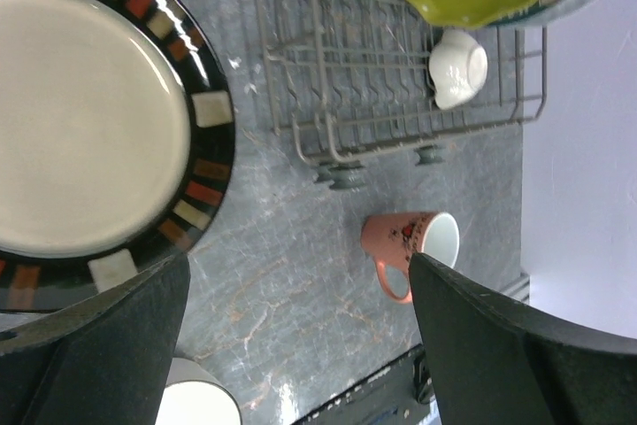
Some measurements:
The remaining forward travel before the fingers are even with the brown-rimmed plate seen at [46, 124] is 10.7 centimeters.
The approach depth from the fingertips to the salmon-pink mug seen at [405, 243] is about 13.4 centimeters.
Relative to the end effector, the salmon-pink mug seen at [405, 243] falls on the right.
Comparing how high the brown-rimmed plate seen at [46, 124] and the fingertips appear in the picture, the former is higher.
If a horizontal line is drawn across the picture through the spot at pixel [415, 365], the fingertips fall above it.
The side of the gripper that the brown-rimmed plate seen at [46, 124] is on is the left.
